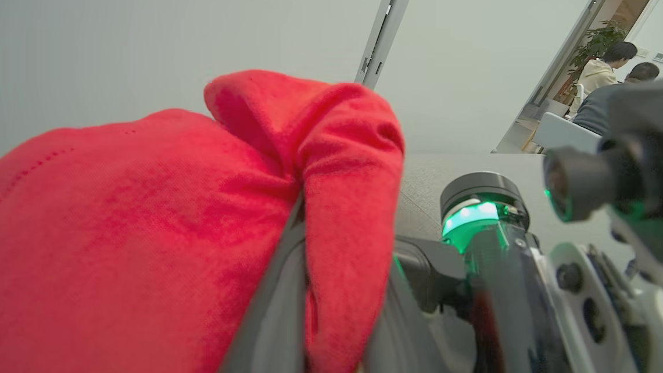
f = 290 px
Quick sanity check: the spot at (512,18) more than 53 centimetres out from the camera?
Answer:
yes
The spot at (337,65) — depth?
Answer:
71.6 centimetres
How far is the spot at (588,108) from me, looking through this camera?
Answer:
228.6 centimetres
How far is the spot at (497,64) located from the spot at (512,18)?
Answer:
15.7 centimetres
quick check: the spot at (358,57) or the spot at (135,32) closer to cam?
Answer:
the spot at (135,32)
Ranking the spot at (497,64) and the spot at (361,12) by distance from the camera, which comes out farther?
Answer:
the spot at (497,64)
Please estimate how far the spot at (358,57) lies from the spot at (135,32).
Answer:
49.7 centimetres
I'm wondering how far the spot at (361,12) is from the spot at (588,108).
Answer:
262.4 centimetres
